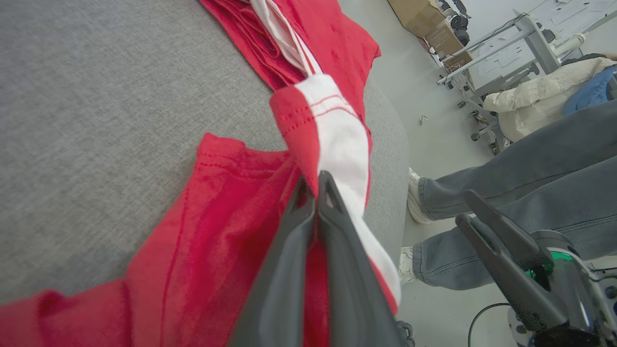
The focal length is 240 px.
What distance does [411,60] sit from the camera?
182.4cm

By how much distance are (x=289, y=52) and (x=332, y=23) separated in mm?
88

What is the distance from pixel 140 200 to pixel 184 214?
0.02 metres

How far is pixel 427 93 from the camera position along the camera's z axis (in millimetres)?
1697

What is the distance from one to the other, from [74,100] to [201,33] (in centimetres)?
8.7

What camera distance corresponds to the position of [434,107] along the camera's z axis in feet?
5.46

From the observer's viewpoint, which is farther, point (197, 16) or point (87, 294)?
point (197, 16)

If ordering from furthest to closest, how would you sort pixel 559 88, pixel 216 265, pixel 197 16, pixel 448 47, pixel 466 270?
pixel 448 47, pixel 559 88, pixel 466 270, pixel 197 16, pixel 216 265

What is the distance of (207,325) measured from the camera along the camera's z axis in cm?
9.0

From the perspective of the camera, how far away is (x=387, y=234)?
20.4 cm

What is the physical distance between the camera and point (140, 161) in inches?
3.89

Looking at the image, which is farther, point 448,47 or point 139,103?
point 448,47

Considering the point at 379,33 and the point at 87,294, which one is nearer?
the point at 87,294

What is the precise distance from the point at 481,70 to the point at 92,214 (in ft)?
10.38

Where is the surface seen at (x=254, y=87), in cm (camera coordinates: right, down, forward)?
(-3.7, -5.6, 16.0)

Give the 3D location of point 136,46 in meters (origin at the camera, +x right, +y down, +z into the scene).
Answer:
(-0.089, -0.063, 0.115)

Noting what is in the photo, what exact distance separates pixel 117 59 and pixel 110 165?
0.06 metres

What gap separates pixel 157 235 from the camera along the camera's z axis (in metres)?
0.09

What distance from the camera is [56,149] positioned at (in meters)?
0.08

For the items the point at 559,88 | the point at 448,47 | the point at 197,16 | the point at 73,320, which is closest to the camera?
the point at 73,320

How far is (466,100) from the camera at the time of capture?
2.31 m

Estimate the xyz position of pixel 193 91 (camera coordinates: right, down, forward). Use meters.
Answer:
(-0.064, -0.043, 0.128)

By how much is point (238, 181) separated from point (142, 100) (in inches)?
2.36
